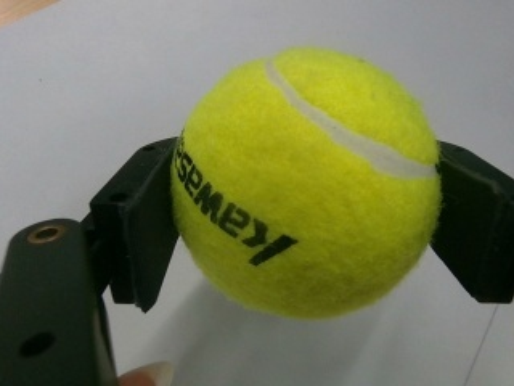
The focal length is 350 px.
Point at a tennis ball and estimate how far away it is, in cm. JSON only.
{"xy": [305, 180], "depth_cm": 7.0}
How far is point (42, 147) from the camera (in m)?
0.166
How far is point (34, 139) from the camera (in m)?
0.168
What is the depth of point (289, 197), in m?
0.070
